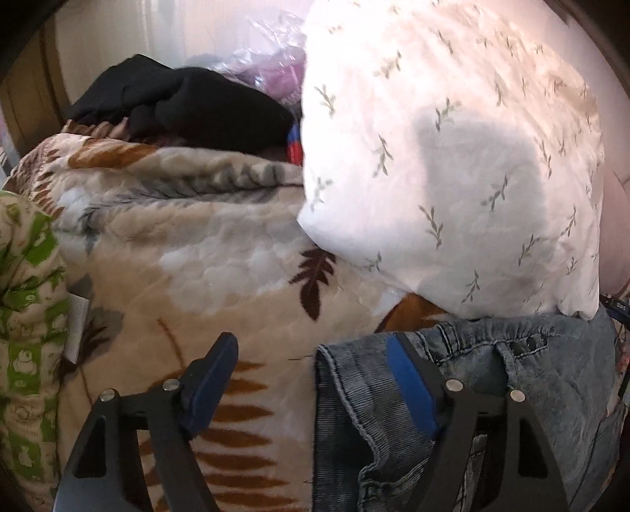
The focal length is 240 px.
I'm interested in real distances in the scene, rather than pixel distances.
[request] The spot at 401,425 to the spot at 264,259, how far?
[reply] Approximately 5.6 inches
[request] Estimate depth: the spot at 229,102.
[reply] Approximately 6.5 inches
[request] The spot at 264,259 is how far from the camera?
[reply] Approximately 7.0 inches
